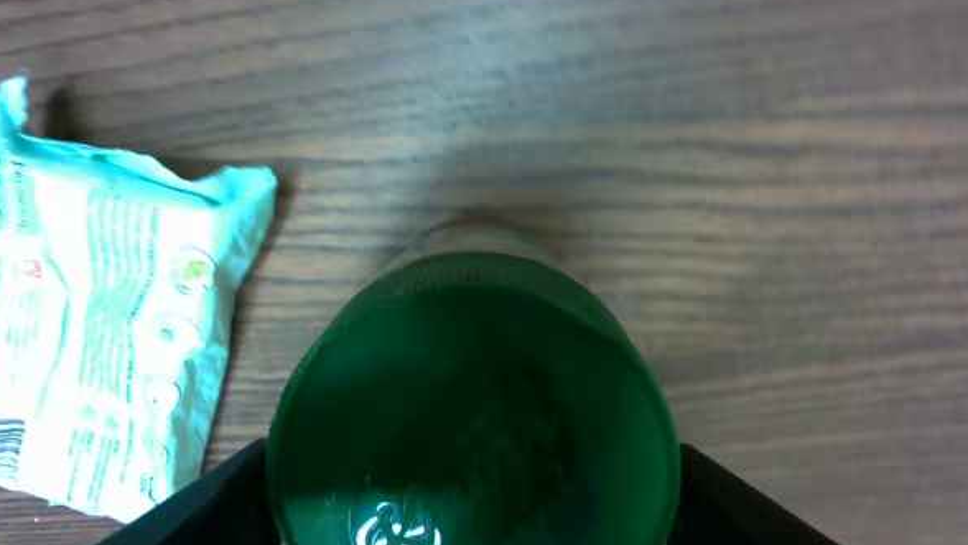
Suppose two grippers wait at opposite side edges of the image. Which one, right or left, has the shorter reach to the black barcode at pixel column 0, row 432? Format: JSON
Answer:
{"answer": "left"}
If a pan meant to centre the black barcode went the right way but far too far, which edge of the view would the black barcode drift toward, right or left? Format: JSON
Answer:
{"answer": "right"}
